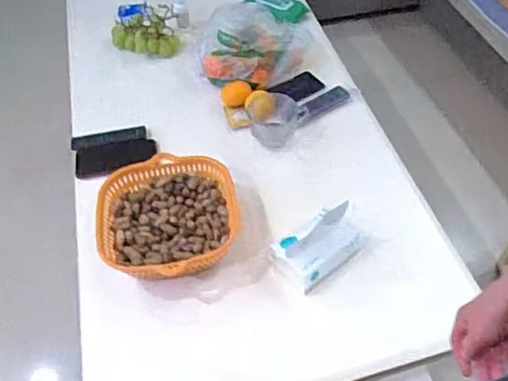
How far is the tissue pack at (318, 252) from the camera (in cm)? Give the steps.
Edges: (278, 257), (350, 201)
True size ≈ 15.5 cm
Size in pixels = √((350 − 278)² + (257 − 201)²) = 91 px
Focal length ≈ 540 px
Distance = focal length × true size ÷ size in pixels = 540 × 15.5 ÷ 91 = 92.0 cm
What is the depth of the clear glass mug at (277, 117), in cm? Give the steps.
Edges: (273, 92), (273, 149)
True size ≈ 11.9 cm
Size in pixels = 149 − 92 = 57 px
Distance = focal length × true size ÷ size in pixels = 540 × 11.9 ÷ 57 = 112.7 cm
